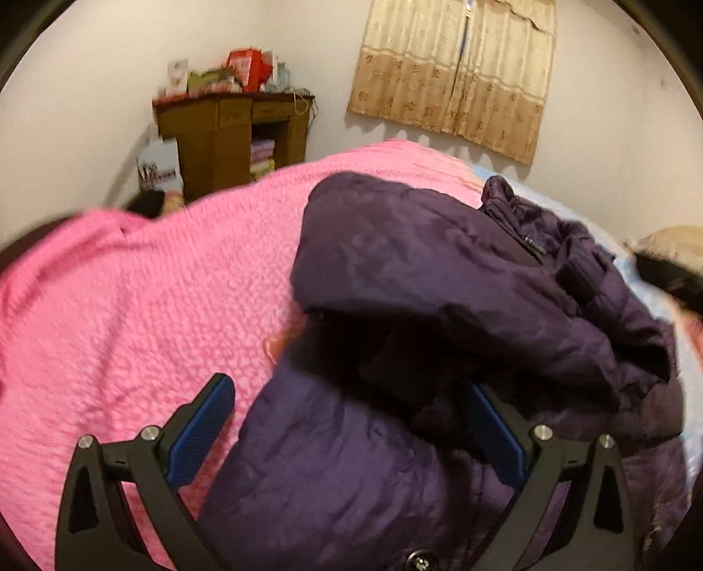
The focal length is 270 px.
What's the camera's distance to pixel x=327, y=169?
(1) 32.0 centimeters
(2) 90.1 centimeters
(3) 63.8 centimeters
(4) 45.2 centimeters
(4) 45.2 centimeters
How much larger is the depth of pixel x=171, y=154 than that of pixel x=433, y=417?
(1) 104.8 centimeters
(2) 63.5 centimeters
(3) 173.1 centimeters
(1) 104.8 centimeters
As seen in the photo, which lies farther from the camera: pixel x=274, y=453 or pixel x=372, y=403?
(1) pixel x=274, y=453
(2) pixel x=372, y=403
(2) pixel x=372, y=403
Give the depth of pixel x=407, y=362 relative to the camera.
(1) 3.7 centimeters
(2) 11.3 centimeters
(3) 6.4 centimeters
(4) 2.1 centimeters
(2) 11.3 centimeters
Could you work out the distance between pixel x=274, y=453 and pixel x=327, y=169?
(1) 27.7 centimeters
(2) 78.4 centimeters
(3) 46.6 centimeters
(4) 16.5 centimeters
(3) 46.6 centimeters
